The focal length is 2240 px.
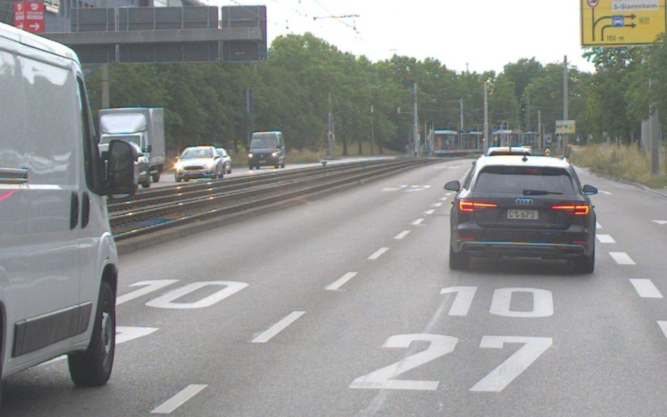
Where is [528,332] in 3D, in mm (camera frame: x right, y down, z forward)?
(1653, 1048, 18974)

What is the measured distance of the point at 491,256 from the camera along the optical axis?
2665cm

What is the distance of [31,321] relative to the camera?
37.6 feet

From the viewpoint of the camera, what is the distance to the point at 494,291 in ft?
77.4

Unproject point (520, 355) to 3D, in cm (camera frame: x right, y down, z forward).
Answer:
(143, 111, 1706)

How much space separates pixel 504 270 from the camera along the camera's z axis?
1070 inches

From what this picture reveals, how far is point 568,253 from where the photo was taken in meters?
26.0

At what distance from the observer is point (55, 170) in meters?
12.1

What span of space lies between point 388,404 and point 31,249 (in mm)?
3230

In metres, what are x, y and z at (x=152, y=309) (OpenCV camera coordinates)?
(-1.65, 0.91, 20.62)

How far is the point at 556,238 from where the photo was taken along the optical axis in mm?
26024

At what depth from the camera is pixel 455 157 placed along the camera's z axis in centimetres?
2615

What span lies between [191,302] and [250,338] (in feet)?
11.6

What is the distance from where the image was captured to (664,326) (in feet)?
64.4
